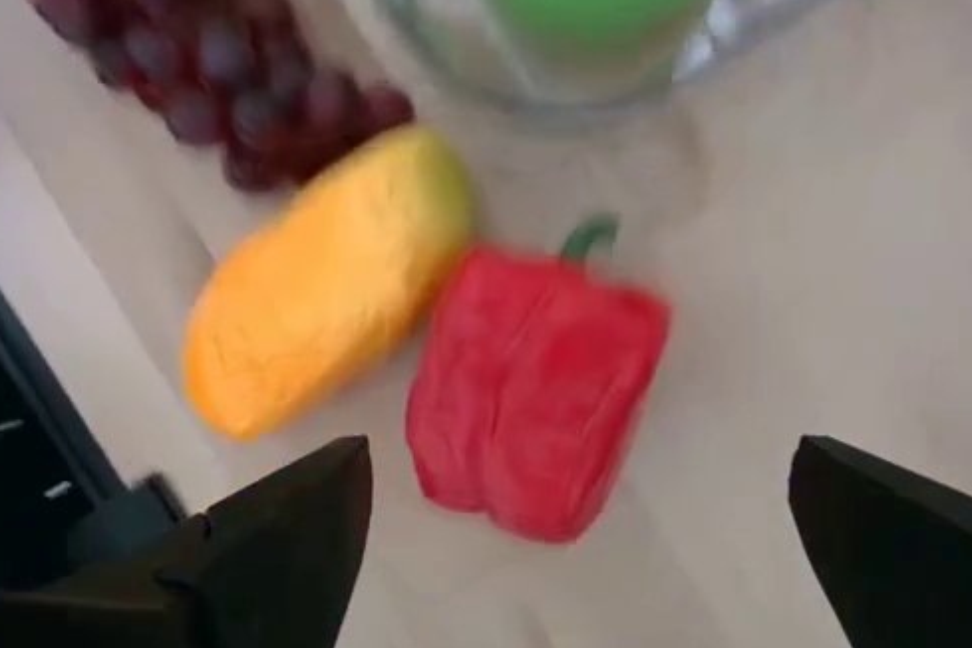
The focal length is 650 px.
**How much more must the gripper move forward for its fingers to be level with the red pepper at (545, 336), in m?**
Moving straight along its axis, the tool tip reaches the level of the red pepper at (545, 336) after 0.072 m.

